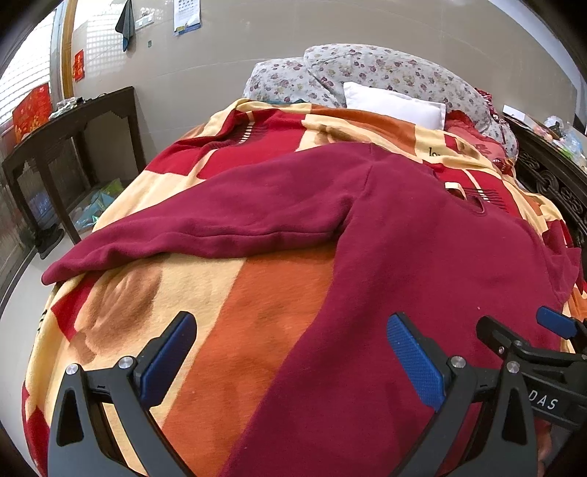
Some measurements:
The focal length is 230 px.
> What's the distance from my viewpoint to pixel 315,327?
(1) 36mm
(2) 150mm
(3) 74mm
(2)
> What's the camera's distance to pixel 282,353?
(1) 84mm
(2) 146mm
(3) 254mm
(2)
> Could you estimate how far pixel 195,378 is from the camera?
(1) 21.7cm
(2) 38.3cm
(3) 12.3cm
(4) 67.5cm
(3)
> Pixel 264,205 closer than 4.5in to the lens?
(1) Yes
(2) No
(2)
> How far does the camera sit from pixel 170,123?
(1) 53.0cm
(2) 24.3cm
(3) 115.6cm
(3)
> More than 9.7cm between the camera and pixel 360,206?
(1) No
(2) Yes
(2)
